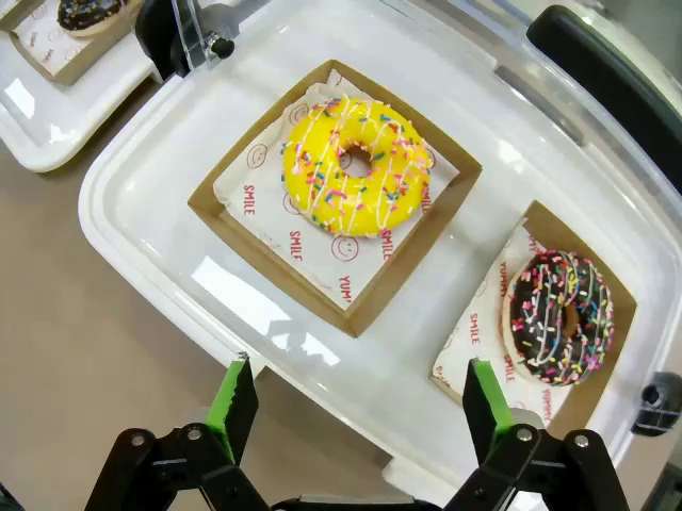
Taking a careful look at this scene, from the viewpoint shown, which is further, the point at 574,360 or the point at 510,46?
the point at 510,46

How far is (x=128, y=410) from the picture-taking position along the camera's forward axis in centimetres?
22.5

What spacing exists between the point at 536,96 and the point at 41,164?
1.295ft

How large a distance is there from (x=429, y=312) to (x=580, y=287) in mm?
107

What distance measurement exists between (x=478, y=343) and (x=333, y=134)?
162 millimetres

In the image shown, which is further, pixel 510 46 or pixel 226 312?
pixel 510 46

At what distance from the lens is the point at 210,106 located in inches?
9.85

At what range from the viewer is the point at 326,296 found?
0.243 meters

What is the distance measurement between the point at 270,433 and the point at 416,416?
96 mm

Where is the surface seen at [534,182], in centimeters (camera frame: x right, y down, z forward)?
(15.1, -6.4, 27.4)

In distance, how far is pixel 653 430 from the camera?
0.677 feet

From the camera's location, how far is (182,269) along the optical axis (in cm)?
23.3

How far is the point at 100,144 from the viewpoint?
0.251 meters

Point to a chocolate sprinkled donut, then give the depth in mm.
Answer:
[559,315], 224 mm

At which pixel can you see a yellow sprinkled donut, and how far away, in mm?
[355, 166], 238 mm

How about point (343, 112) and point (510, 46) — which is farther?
point (510, 46)

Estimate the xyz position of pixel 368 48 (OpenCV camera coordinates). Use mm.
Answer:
(21, -172, 276)

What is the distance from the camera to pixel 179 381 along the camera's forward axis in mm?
233

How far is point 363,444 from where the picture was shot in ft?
0.787
